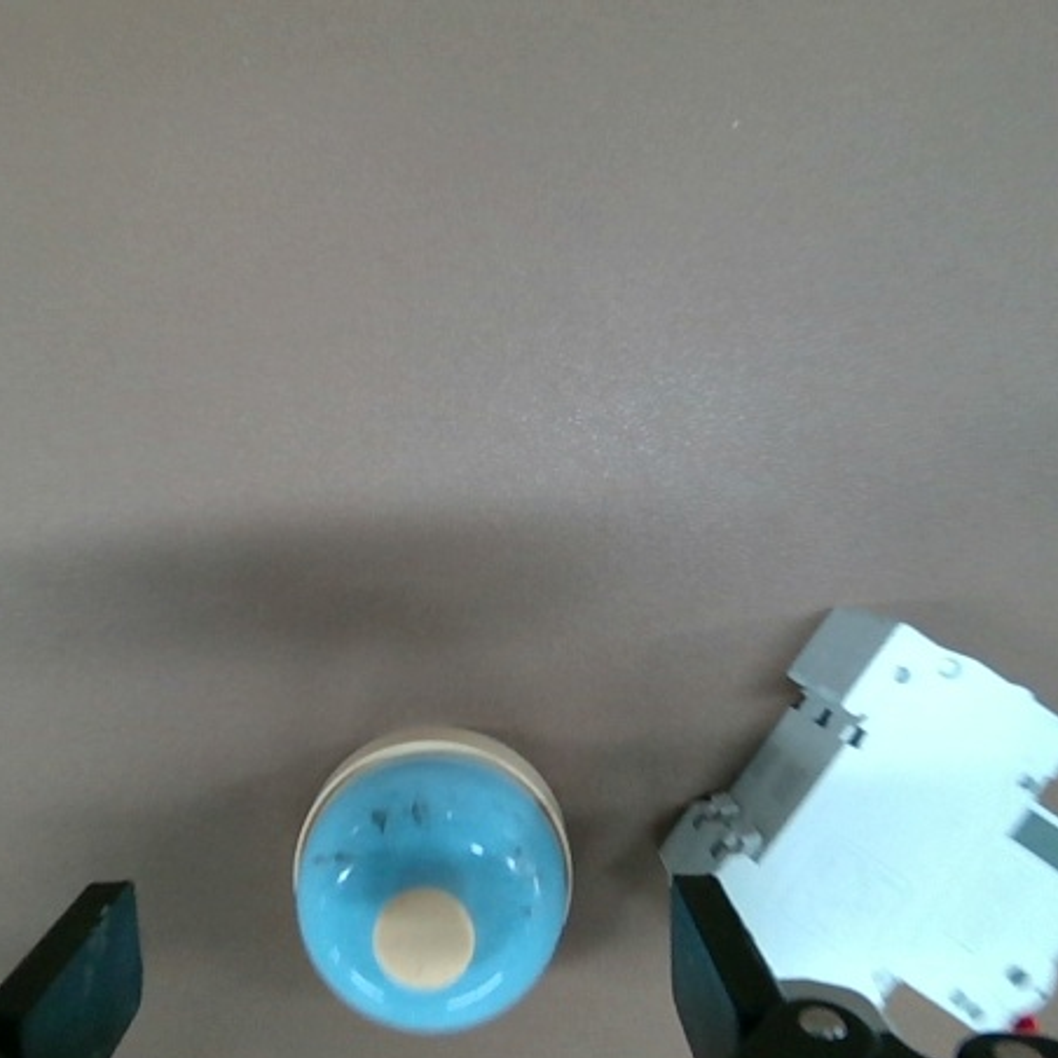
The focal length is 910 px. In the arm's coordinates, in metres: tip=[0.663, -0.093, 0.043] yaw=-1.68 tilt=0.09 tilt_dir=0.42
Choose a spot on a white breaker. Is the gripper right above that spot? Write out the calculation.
White breaker: at (902, 846)
Where the gripper would land: (411, 868)
Gap right in the image ≈ 0.096 m
Gap up in the image ≈ 0.004 m
Image right, in the arm's axes = (cos(yaw), sin(yaw)) = (cos(-1.68), sin(-1.68)) = (-0.109, -0.994)
Image up, in the arm's axes = (-sin(yaw), cos(yaw)) = (0.994, -0.109)
Move = gap right × image right + gap up × image up = 0.096 × (-0.109, -0.994) + 0.004 × (0.994, -0.109) = (-0.006, -0.096) m
Target = tip + move = (0.663, -0.093) + (-0.006, -0.096) = (0.657, -0.189) m
Distance to move = √((-0.006)² + (-0.096)²) = 0.096 m
Lined up (within 0.02 m)? 0.096 ≥ 0.02, so no
